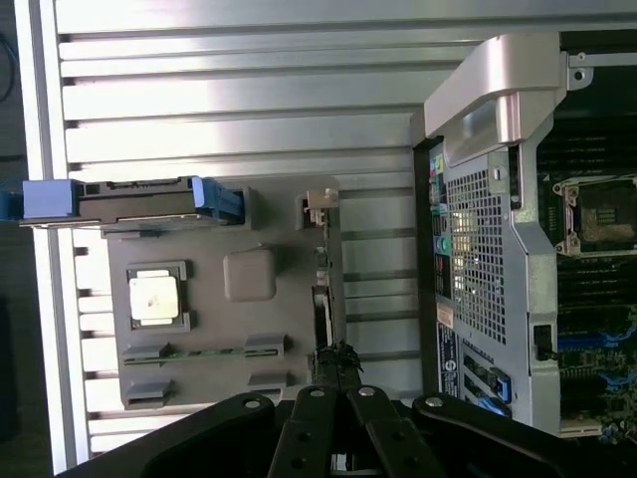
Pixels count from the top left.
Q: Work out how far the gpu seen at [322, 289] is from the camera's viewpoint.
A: Approximately 11.9 in
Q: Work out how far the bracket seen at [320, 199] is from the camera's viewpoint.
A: Approximately 9.8 in
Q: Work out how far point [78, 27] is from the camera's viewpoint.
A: Approximately 14.5 in
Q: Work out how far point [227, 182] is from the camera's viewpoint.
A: Approximately 14.5 in
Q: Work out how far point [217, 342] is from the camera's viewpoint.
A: Approximately 14.6 in
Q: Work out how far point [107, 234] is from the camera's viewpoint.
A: Approximately 12.9 in
